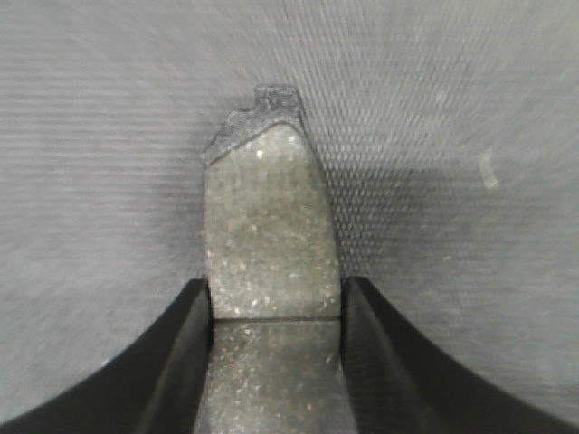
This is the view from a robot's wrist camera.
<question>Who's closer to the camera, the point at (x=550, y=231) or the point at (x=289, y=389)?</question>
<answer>That would be the point at (x=289, y=389).</answer>
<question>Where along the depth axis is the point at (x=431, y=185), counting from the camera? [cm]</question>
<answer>13.0 cm, roughly.</answer>
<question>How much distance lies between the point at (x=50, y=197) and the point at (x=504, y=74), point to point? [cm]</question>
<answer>It's about 13.5 cm.</answer>
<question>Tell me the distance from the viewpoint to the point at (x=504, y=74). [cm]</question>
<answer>The camera is 12.6 cm from the point at (x=504, y=74).</answer>
